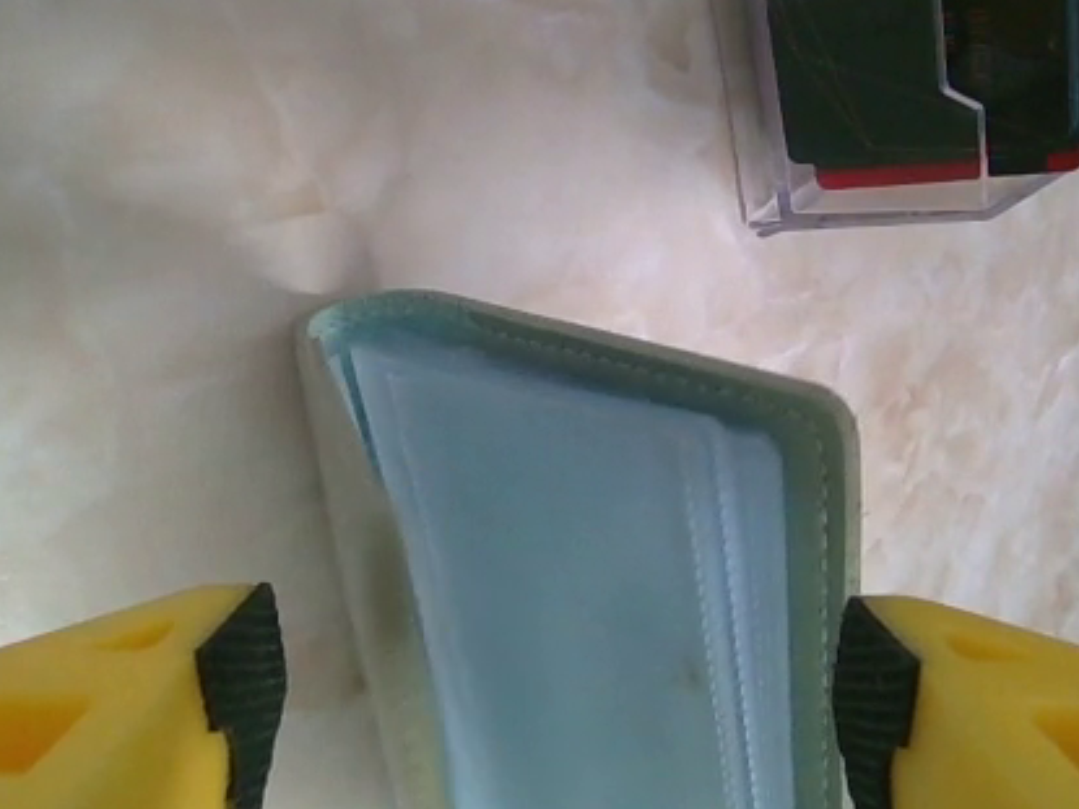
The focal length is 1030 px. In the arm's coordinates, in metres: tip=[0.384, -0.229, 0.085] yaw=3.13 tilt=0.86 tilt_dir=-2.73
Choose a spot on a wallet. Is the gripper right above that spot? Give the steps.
Wallet: at (549, 740)
Where the gripper would land: (199, 466)
Offset right in the image ≈ 0.023 m
Offset up in the image ≈ -0.032 m
Image right, in the arm's axes = (cos(yaw), sin(yaw)) = (cos(3.13), sin(3.13)) = (-1.000, 0.012)
Image up, in the arm's axes = (-sin(yaw), cos(yaw)) = (-0.012, -1.000)
Move = offset right * image right + offset up * image up = 0.023 * (-1.000, 0.012) + (-0.032) * (-0.012, -1.000) = (-0.023, 0.032) m
Target = tip + move = (0.384, -0.229) + (-0.023, 0.032) = (0.361, -0.197) m
Distance to move = sqrt((-0.023)^2 + 0.032^2) = 0.039 m
Lined up (within 0.02 m)? 0.039 >= 0.02, so no
